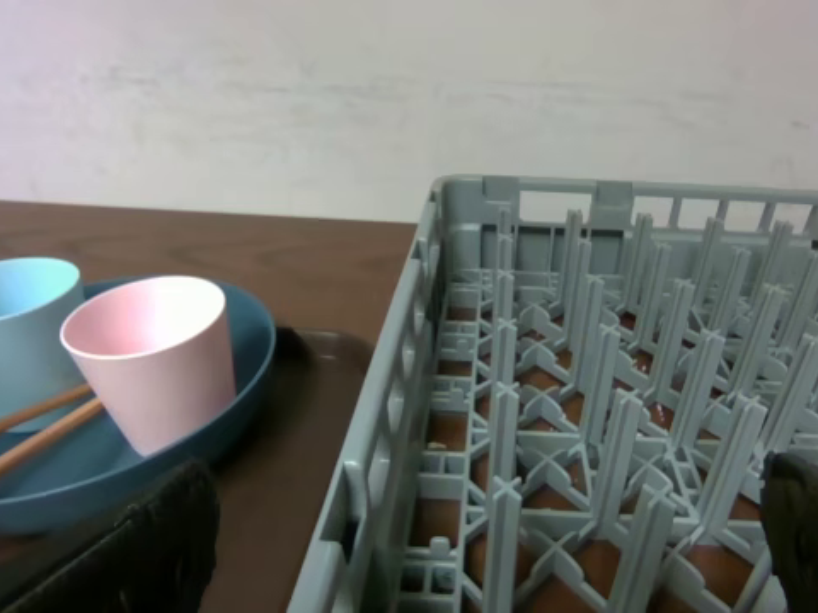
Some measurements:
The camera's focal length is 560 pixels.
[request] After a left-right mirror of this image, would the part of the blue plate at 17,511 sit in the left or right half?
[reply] right
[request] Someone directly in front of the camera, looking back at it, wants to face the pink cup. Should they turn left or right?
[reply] right
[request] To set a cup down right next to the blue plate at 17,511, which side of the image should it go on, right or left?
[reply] left
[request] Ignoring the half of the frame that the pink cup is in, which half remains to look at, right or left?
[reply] right
